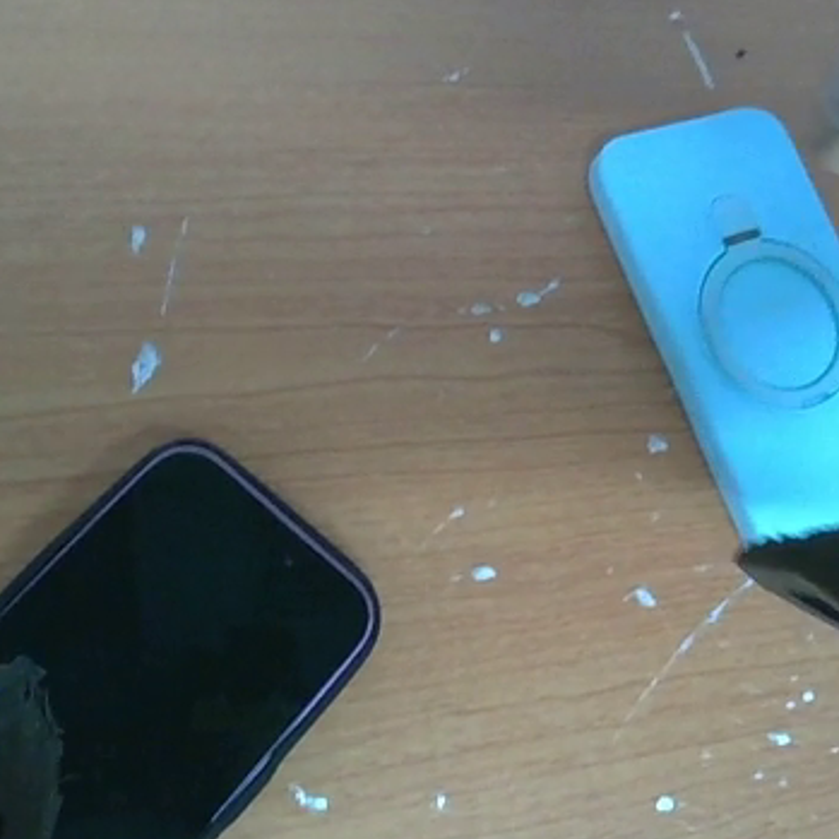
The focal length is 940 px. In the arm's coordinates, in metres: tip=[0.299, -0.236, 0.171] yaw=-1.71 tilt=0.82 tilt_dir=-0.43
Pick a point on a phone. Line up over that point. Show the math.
Phone: at (191, 621)
Spot straight below the gripper: (319, 720)
Offset right in the image ≈ -0.032 m
Offset up in the image ≈ 0.023 m
Image right, in the arm's axes = (cos(yaw), sin(yaw)) = (cos(-1.71), sin(-1.71)) = (-0.139, -0.990)
Image up, in the arm's axes = (-sin(yaw), cos(yaw)) = (0.990, -0.139)
Move = offset right × image right + offset up × image up = -0.032 × (-0.139, -0.990) + 0.023 × (0.990, -0.139) = (0.027, 0.028) m
Target = tip + move = (0.299, -0.236) + (0.027, 0.028) = (0.326, -0.208) m
Distance to move = √(0.027² + 0.028²) = 0.039 m
Already lined up (within 0.02 m)? 0.039 ≥ 0.02, so no
